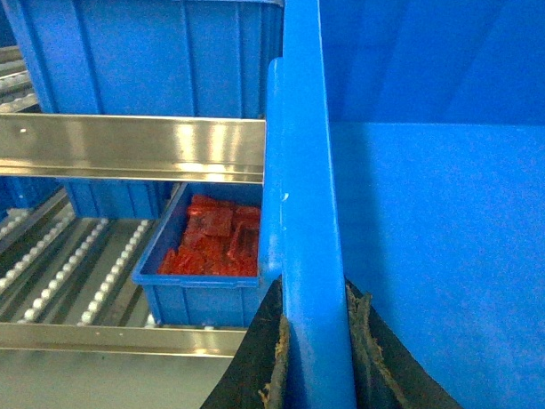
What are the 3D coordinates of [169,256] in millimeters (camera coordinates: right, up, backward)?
(-262, -133, -919)

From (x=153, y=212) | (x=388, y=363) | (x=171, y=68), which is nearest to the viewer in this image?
(x=388, y=363)

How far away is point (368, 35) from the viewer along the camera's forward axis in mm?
245

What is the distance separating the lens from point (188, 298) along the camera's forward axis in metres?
0.81

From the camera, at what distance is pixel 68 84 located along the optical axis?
1.641 ft

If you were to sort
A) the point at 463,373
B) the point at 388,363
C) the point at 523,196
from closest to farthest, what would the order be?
the point at 388,363 < the point at 463,373 < the point at 523,196

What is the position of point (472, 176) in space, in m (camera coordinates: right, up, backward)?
(0.164, 0.023, -0.289)

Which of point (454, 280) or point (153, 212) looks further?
point (153, 212)

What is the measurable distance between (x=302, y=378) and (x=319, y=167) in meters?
0.06

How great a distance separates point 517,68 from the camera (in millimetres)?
272

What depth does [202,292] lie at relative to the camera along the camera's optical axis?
0.80m

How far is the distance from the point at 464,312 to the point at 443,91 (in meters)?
0.17

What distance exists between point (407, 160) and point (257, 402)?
0.887 feet

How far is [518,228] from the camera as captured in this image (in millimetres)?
267

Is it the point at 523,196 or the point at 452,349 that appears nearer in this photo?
the point at 452,349

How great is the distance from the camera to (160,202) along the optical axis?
1140mm

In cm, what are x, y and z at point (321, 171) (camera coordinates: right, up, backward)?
(1.4, 0.9, -10.2)

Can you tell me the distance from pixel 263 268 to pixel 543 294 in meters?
0.25

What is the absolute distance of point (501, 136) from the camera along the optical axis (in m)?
0.31

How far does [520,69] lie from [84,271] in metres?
1.09

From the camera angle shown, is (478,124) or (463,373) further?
(478,124)

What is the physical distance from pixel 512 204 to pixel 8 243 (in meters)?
1.23

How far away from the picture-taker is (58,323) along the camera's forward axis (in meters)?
0.90
